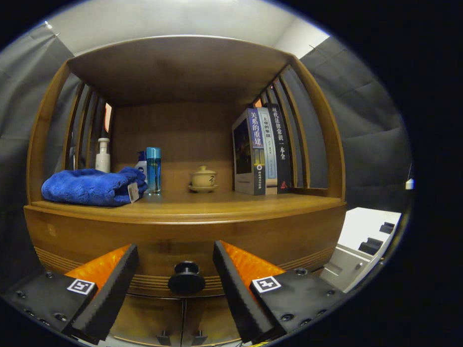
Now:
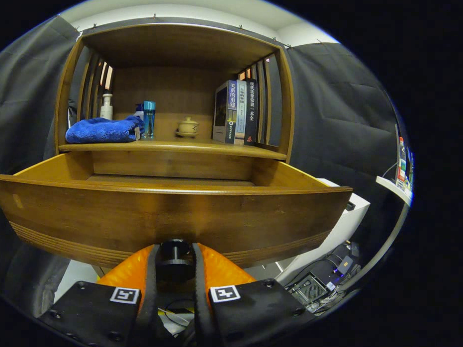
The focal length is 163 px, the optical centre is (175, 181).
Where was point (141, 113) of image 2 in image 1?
[144, 164]
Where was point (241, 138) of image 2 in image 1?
[274, 185]
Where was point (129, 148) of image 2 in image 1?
[112, 218]
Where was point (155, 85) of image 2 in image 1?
[161, 126]
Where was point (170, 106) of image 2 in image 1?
[180, 152]
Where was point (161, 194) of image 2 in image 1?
moved
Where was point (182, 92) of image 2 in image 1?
[193, 134]
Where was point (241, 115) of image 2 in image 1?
[270, 154]
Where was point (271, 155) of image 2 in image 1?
[325, 206]
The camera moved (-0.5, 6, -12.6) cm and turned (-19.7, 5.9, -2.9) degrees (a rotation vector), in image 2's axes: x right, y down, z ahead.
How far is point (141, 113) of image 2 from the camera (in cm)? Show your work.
Same point in image 1: (144, 164)
Lens distortion: too large to triangulate
Depth: about 53.0 cm
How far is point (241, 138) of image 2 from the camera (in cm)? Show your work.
Same point in image 1: (274, 185)
Lens distortion: too large to triangulate
Depth: about 47.8 cm
